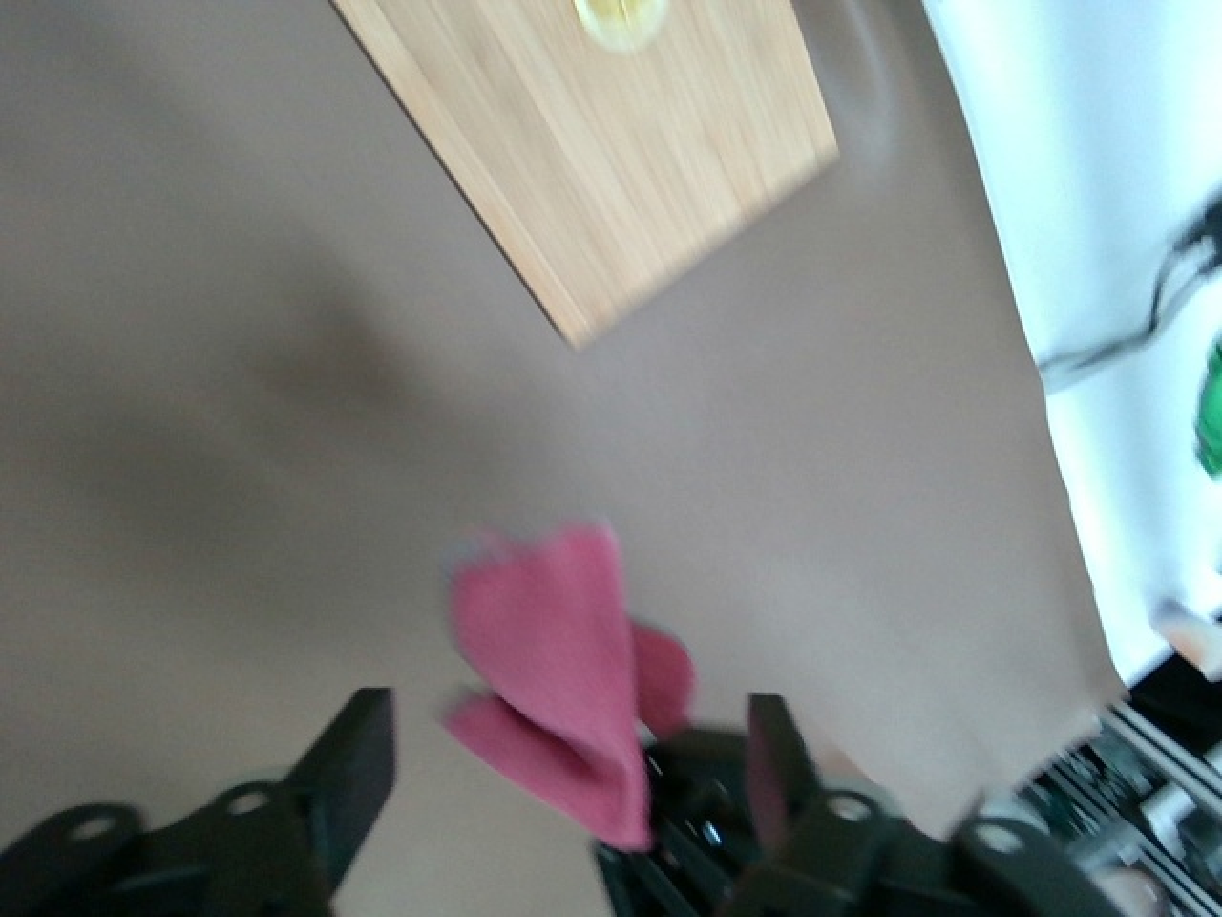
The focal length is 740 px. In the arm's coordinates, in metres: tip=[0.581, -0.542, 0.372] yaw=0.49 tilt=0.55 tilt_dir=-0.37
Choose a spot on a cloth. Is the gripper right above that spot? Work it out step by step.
Cloth: pixel (556, 660)
Going straight down, the gripper lands at: (507, 602)
Gap right in the picture: about 0.009 m
Gap up in the picture: about -0.011 m
Picture right, in the arm's axes = (cos(yaw), sin(yaw)) = (cos(0.49), sin(0.49)) = (0.882, 0.471)
Picture up, in the arm's axes = (-sin(yaw), cos(yaw)) = (-0.471, 0.882)
Move = gap right * picture right + gap up * picture up = 0.009 * (0.882, 0.471) + (-0.011) * (-0.471, 0.882) = (0.013, -0.005) m
New position = tip + move = (0.581, -0.542) + (0.013, -0.005) = (0.594, -0.547) m
Distance to move = sqrt(0.013^2 + (-0.005)^2) = 0.014 m
Lined up (within 0.02 m)? 0.014 < 0.02, so yes
